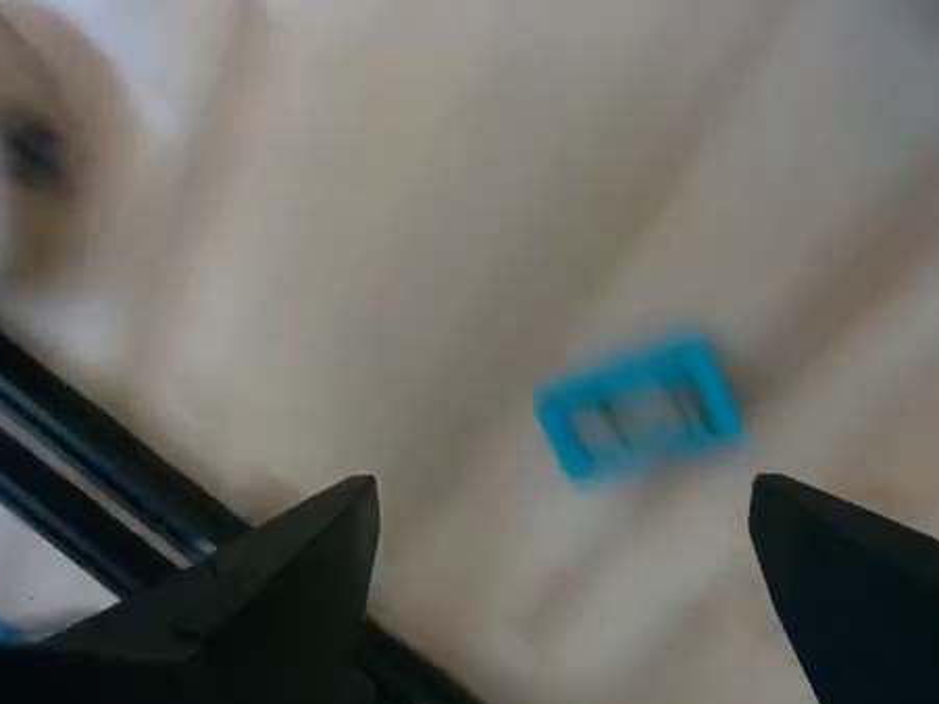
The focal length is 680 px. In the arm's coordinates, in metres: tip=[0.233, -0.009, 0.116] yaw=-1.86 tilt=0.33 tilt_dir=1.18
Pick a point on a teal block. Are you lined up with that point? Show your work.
Teal block: pixel (638, 407)
Where the gripper would land: (661, 321)
Error right in the image ≈ -0.005 m
Error up in the image ≈ -0.028 m
Image right, in the arm's axes = (cos(yaw), sin(yaw)) = (cos(-1.86), sin(-1.86)) = (-0.285, -0.958)
Image up, in the arm's axes = (-sin(yaw), cos(yaw)) = (0.958, -0.285)
Move = error right * image right + error up * image up = -0.005 * (-0.285, -0.958) + (-0.028) * (0.958, -0.285) = (-0.025, 0.013) m
New position = tip + move = (0.233, -0.009) + (-0.025, 0.013) = (0.208, 0.004) m
Length of the move = sqrt((-0.025)^2 + 0.013^2) = 0.028 m
Lined up (within 0.02 m)? 0.028 >= 0.02, so no
